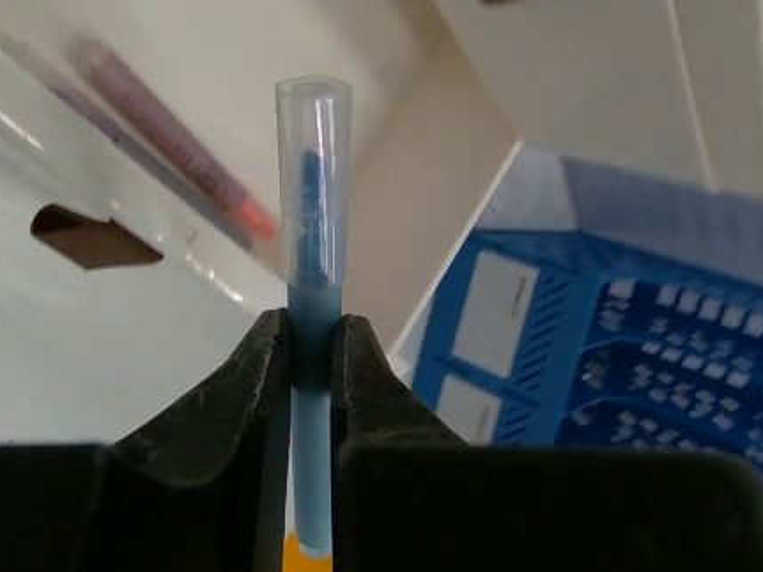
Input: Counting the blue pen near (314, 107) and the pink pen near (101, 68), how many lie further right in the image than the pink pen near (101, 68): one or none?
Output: One.
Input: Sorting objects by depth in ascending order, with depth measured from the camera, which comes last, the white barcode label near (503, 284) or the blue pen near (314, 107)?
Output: The white barcode label.
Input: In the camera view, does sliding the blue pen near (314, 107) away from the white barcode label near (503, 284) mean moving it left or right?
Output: Left.
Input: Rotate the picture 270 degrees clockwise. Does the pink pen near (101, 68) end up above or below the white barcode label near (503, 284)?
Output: Below.
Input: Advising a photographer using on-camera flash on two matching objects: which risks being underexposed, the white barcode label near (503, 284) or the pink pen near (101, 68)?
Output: The white barcode label.
